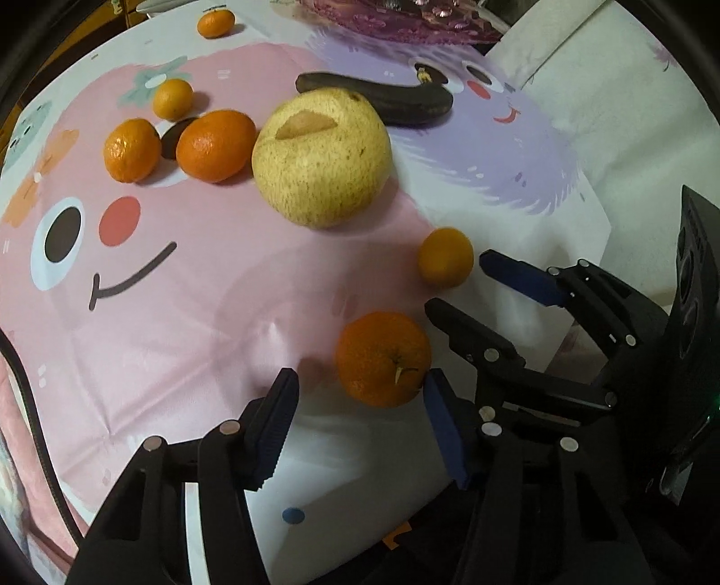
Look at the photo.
If someone pokes the left side of the tangerine at <213, 149> from the camera's perspective, does it slide farther or closer with respect to the blackened banana at <421, 104>?
Answer:
closer
Using pixel coordinates with the origin at the top-left corner, does the orange at <383, 358> have a smaller x value than the tangerine at <213, 149>?
Answer:
no
A shout from the camera bounces off each object. Which of the blackened banana at <421, 104> or the tangerine at <213, 149> sends its echo back slower?
Answer:
the blackened banana
